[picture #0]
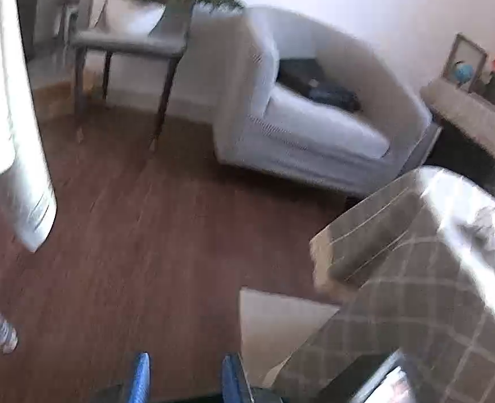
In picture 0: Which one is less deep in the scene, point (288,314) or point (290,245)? Point (288,314).
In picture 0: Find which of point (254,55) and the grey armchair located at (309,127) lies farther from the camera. The grey armchair located at (309,127).
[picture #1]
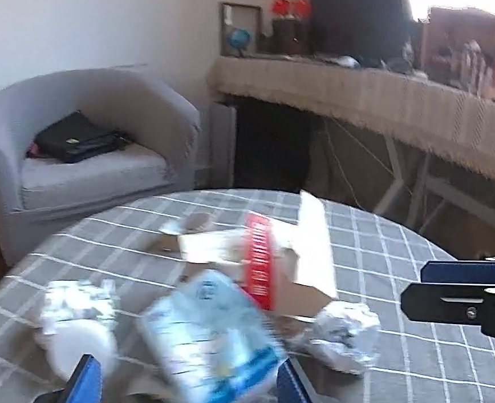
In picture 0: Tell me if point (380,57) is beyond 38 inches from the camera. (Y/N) Y.
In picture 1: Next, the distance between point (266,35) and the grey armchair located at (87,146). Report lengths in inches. 46 inches.
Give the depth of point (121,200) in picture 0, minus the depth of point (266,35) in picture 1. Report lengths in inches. -29 inches.
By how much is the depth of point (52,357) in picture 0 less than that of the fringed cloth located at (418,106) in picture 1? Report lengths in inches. 12 inches.
